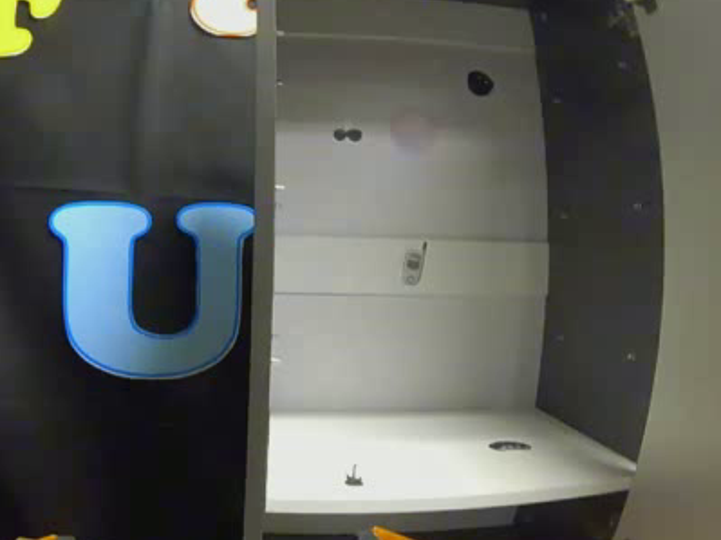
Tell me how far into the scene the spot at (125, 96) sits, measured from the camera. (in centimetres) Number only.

82.4

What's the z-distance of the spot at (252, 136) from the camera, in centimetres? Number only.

87.5

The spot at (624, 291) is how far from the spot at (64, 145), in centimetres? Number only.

80.7

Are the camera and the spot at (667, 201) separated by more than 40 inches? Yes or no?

No

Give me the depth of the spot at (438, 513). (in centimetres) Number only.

72.6

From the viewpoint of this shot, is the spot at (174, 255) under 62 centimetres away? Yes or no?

No

